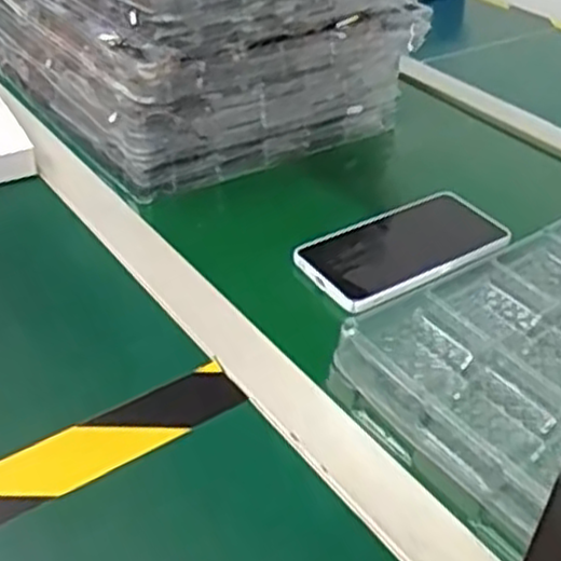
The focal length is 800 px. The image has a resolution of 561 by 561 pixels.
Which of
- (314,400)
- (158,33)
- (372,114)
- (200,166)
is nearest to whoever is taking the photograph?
(314,400)

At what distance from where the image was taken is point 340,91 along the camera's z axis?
2.439 ft

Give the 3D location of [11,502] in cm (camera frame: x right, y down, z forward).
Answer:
(-13.7, 11.2, 41.9)

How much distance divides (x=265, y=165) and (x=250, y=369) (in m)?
0.27

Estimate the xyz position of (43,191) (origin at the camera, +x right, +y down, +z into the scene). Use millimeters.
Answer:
(-191, -72, 641)

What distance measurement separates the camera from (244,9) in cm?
63.4

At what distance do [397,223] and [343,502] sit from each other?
0.53 metres

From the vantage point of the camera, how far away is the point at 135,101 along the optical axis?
2.045 ft

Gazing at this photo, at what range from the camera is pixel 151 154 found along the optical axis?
0.65 metres

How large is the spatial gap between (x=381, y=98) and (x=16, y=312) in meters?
0.41

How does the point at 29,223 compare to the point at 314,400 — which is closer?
the point at 314,400

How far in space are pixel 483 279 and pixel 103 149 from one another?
336 millimetres

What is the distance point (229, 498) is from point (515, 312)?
0.24 m

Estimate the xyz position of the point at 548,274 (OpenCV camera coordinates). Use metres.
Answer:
(0.195, -0.005, 0.576)

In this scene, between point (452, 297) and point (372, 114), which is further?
point (372, 114)

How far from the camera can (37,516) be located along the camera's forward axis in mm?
411

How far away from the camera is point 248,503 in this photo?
423 millimetres

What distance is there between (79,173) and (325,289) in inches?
9.26

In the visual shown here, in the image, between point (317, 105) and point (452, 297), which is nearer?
point (452, 297)

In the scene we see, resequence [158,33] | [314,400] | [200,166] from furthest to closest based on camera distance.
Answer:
[200,166]
[158,33]
[314,400]

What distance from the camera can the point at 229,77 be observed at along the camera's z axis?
0.64 meters

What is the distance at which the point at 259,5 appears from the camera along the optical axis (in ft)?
2.11

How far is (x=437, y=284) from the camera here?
21.73 inches
